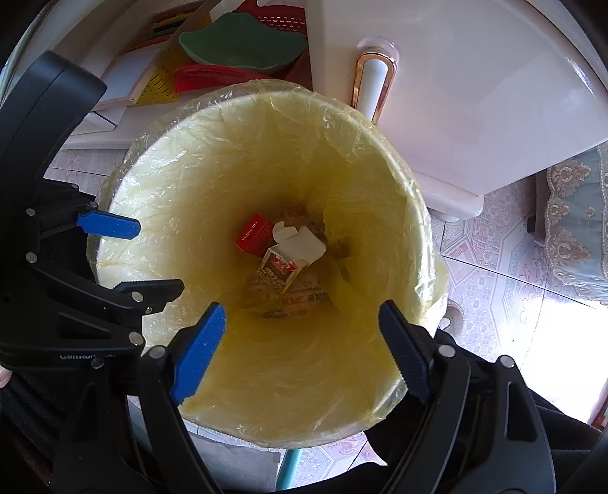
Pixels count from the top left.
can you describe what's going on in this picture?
a gripper with black and blue parts is held over a round bin lined with a translucent yellow bag. a few bits of packaging, including a small open box and something red, sit at the bottom. around it there's a glossy white cabinet or appliance, some colourful items on a shelf and a tiled floor.
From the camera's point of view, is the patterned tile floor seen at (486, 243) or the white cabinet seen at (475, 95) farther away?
The patterned tile floor
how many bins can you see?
one
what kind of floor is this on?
light patterned tiles
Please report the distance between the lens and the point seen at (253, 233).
About 13.2 inches
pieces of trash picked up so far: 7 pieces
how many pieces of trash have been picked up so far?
7 pieces
